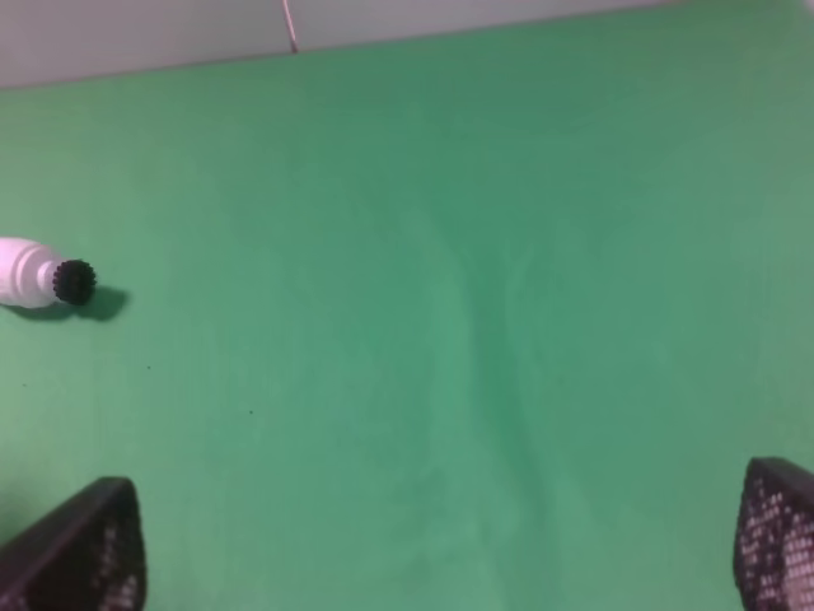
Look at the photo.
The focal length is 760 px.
How should I move, left or right, to get my gripper in line with the white bottle near (32, 274)?
Answer: left
Would a 0.8 metres advance of the TCP along its approach vector fall short of the white bottle near (32, 274)? Answer yes or no.
Answer: no
